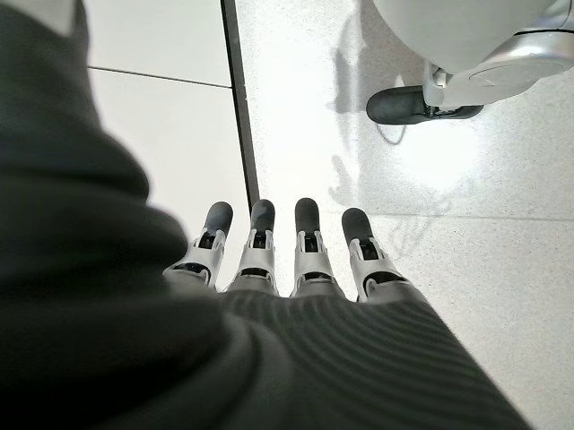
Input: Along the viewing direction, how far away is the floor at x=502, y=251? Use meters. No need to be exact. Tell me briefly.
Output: Estimated at 0.48 metres.
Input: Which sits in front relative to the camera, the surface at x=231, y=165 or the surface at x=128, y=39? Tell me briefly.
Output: Should be the surface at x=128, y=39.
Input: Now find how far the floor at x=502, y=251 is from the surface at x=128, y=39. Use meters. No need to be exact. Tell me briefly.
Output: Best guess: 0.69 metres.
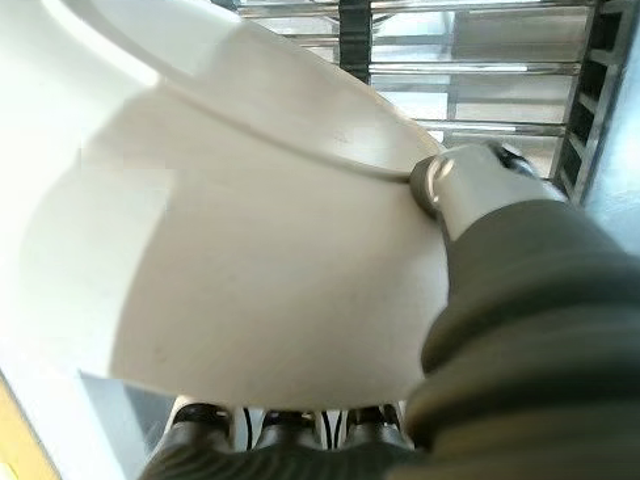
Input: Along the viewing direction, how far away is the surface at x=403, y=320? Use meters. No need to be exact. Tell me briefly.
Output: Estimated at 0.09 metres.
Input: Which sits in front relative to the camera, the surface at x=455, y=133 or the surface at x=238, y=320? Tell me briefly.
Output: Should be the surface at x=238, y=320.
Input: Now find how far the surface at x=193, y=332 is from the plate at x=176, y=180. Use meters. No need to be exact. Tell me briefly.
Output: Best guess: 0.03 metres.
